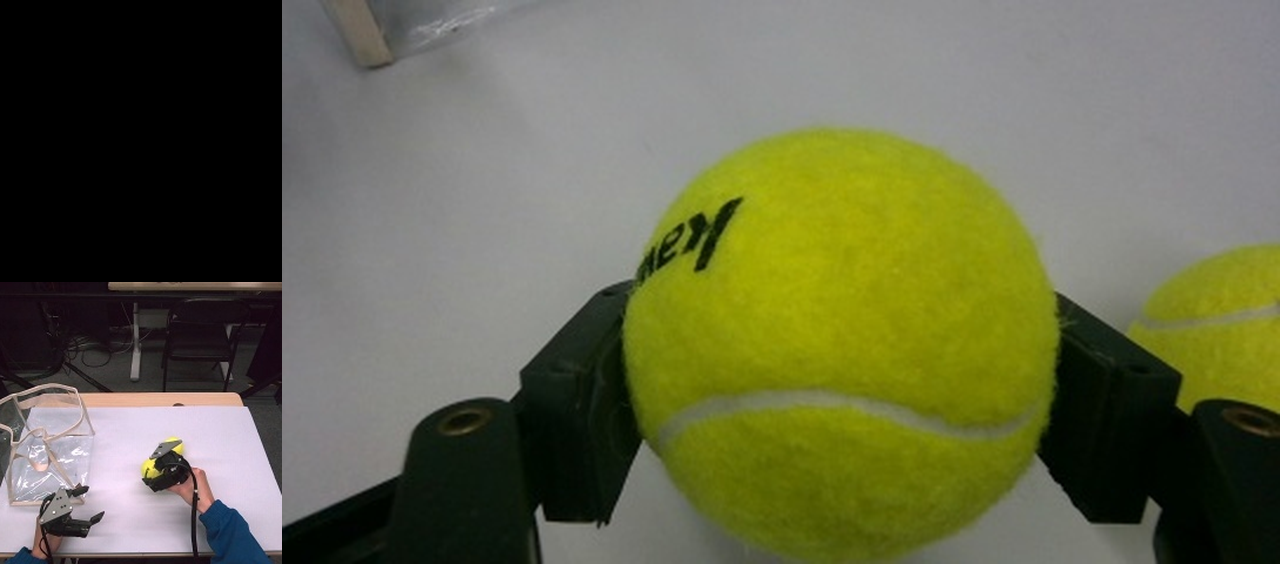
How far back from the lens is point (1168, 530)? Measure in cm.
6.6
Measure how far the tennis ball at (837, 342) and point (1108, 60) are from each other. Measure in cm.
23.0
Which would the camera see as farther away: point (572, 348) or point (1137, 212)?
point (1137, 212)
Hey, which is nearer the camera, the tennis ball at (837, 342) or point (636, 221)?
tennis ball at (837, 342)
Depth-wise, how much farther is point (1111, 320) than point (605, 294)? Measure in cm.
7.5
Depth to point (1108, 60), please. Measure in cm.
21.4
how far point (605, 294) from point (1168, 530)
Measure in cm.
9.0
